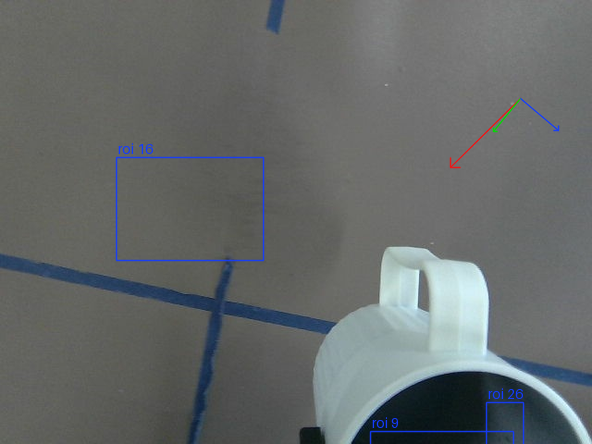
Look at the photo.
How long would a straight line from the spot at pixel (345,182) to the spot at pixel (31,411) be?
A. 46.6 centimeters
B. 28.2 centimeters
B. 28.2 centimeters
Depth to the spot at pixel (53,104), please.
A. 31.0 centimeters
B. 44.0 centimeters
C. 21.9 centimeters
A. 31.0 centimeters
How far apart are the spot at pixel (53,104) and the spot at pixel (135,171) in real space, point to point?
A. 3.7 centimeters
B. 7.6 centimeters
B. 7.6 centimeters
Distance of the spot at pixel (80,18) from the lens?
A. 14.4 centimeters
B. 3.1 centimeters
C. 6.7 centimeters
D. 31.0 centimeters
D. 31.0 centimeters
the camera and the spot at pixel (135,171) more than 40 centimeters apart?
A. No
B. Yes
A. No
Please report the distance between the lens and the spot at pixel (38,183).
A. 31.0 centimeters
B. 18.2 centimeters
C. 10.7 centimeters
A. 31.0 centimeters
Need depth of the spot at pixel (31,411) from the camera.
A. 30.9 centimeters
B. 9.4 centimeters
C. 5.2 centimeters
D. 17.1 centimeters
A. 30.9 centimeters
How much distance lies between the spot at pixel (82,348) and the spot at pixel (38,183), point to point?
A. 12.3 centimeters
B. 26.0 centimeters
A. 12.3 centimeters
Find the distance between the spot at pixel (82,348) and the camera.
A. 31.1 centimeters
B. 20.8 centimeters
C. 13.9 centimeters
A. 31.1 centimeters
